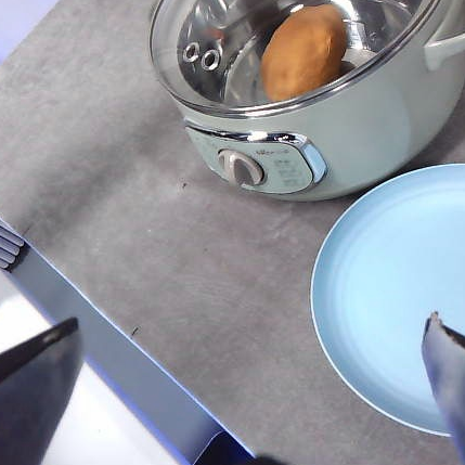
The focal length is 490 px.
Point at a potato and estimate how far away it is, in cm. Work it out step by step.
Pixel: (302, 49)
Edges: (260, 63), (345, 39)
Apparent span = √((345 - 260)² + (63 - 39)²) = 88 px
Real span ≈ 7.3 cm
Distance from the camera = focal length · real span / apparent span = 490 · 7.3 / 88 = 40.6 cm
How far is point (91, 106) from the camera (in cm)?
64.3
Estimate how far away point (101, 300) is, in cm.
49.1
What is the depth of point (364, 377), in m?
0.355
